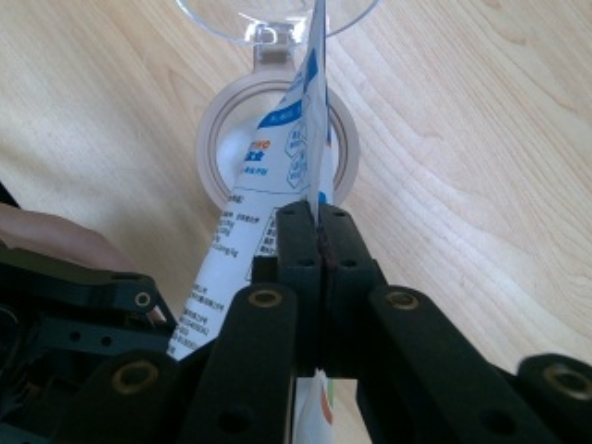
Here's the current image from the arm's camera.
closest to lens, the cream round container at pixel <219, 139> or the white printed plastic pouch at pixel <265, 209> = The white printed plastic pouch
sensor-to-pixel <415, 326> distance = 7 cm
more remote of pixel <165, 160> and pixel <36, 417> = Pixel <165, 160>
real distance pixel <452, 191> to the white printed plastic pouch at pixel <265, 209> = 20 cm
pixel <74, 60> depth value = 27 cm
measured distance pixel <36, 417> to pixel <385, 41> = 30 cm
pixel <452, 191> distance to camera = 30 cm
